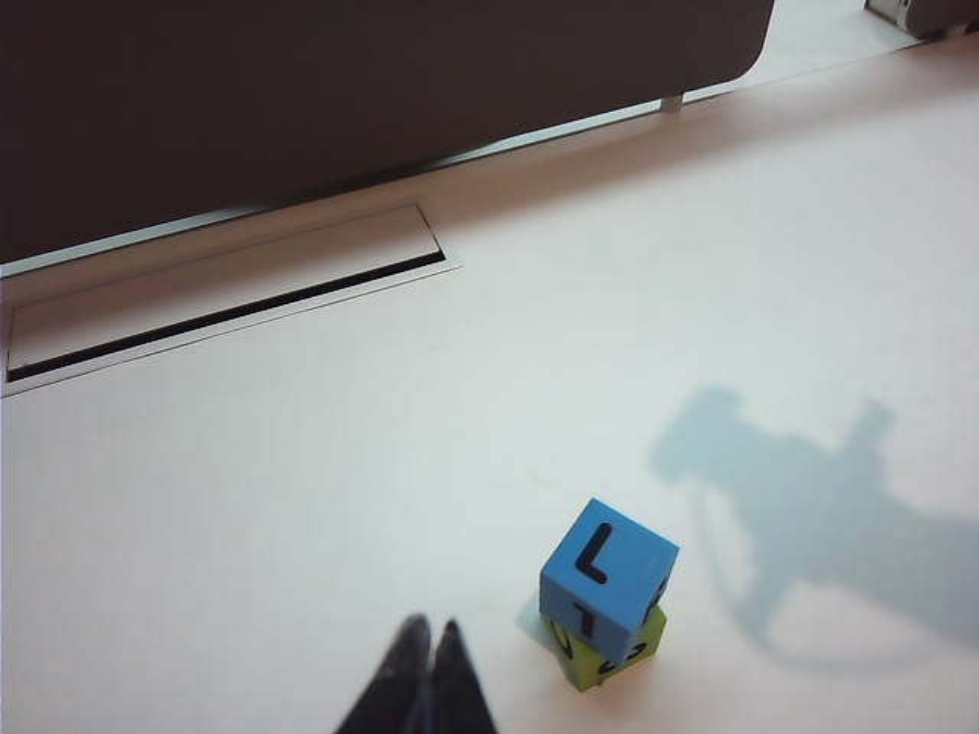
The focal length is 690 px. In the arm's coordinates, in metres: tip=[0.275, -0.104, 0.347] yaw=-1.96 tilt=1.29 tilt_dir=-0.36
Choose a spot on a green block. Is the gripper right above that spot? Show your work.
Green block: at (586, 665)
Spot straight below the gripper: below the picture
Gap right in the picture: about 0.033 m
Gap up in the picture: about 0.109 m
Picture right, in the arm's axes = (cos(yaw), sin(yaw)) = (cos(-1.96), sin(-1.96)) = (-0.379, -0.925)
Picture up, in the arm's axes = (-sin(yaw), cos(yaw)) = (0.925, -0.379)
Move = gap right * picture right + gap up * picture up = 0.033 * (-0.379, -0.925) + 0.109 * (0.925, -0.379) = (0.088, -0.072) m
New position = tip + move = (0.275, -0.104) + (0.088, -0.072) = (0.363, -0.176) m
Distance to move = sqrt(0.088^2 + (-0.072)^2) = 0.114 m
Lined up (within 0.02 m)? 0.114 >= 0.02, so no
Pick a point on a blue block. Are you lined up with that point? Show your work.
Blue block: at (606, 574)
Spot straight below the gripper: below the picture
Gap right in the picture: about 0.043 m
Gap up in the picture: about 0.127 m
Picture right, in the arm's axes = (cos(yaw), sin(yaw)) = (cos(-1.96), sin(-1.96)) = (-0.379, -0.925)
Picture up, in the arm's axes = (-sin(yaw), cos(yaw)) = (0.925, -0.379)
Move = gap right * picture right + gap up * picture up = 0.043 * (-0.379, -0.925) + 0.127 * (0.925, -0.379) = (0.101, -0.088) m
New position = tip + move = (0.275, -0.104) + (0.101, -0.088) = (0.376, -0.192) m
Distance to move = sqrt(0.101^2 + (-0.088)^2) = 0.134 m
Lined up (within 0.02 m)? 0.134 >= 0.02, so no
